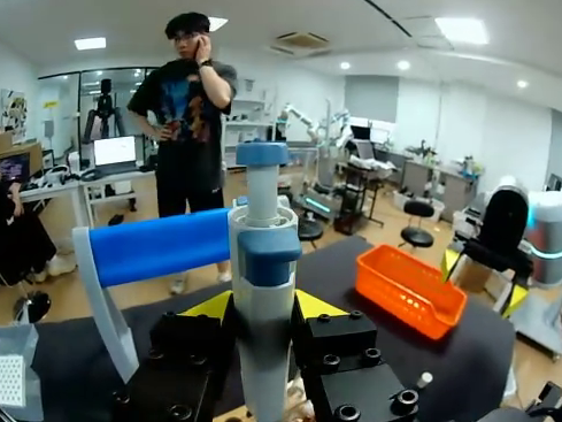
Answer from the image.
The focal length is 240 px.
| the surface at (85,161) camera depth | 3.78 meters |
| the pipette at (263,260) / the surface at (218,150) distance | 1.08 meters |
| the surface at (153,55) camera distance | 4.15 meters |
